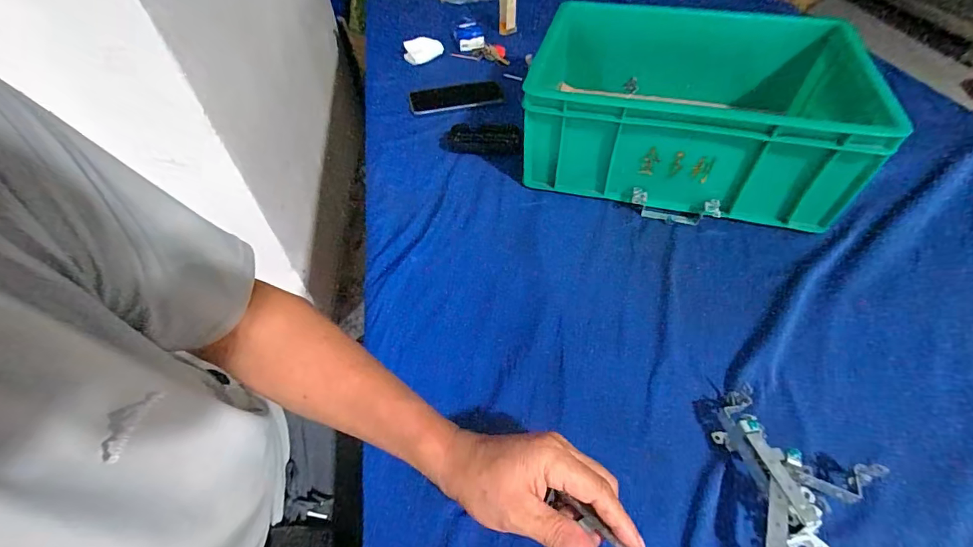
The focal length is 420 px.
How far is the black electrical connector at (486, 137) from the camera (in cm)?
66.7
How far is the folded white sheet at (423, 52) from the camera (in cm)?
83.4
